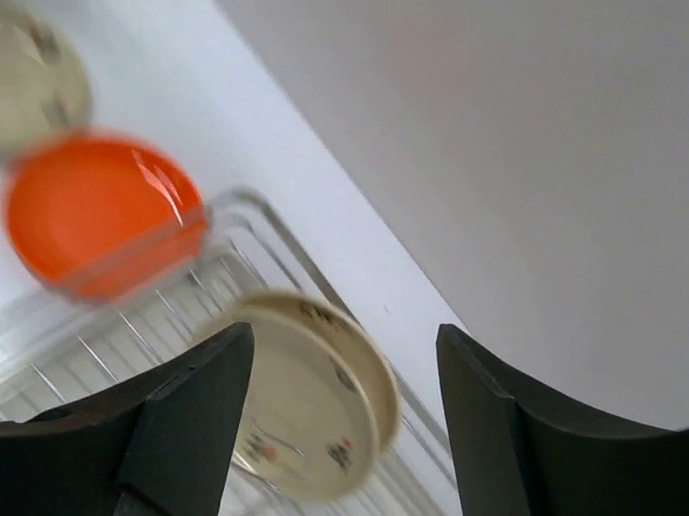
After turning this image 90 degrees to the left, is the cream plate at 33,86 in the top or bottom half?
A. bottom
B. top
-> A.
Is the cream plate at 33,86 farther from the right or left edge of the photo?
A. right
B. left
-> A.
